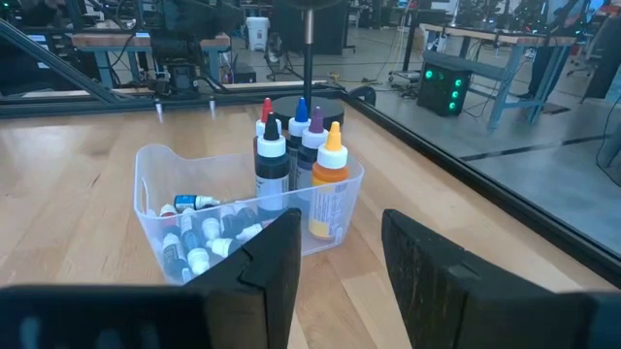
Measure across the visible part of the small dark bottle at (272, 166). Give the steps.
Real span ≈ 3.2 cm
Edges: (255, 166), (288, 166)
Span in pixels = 288 - 255 = 33 px
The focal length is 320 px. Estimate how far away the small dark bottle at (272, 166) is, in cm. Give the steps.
Depth = focal length · real span / span in pixels = 320 · 3.2 / 33 = 31.0 cm
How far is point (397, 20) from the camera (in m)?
3.83
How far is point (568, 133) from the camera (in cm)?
313.3
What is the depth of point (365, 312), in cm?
25.2
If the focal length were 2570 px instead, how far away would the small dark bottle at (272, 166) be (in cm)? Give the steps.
Depth = focal length · real span / span in pixels = 2570 · 3.2 / 33 = 249.2 cm
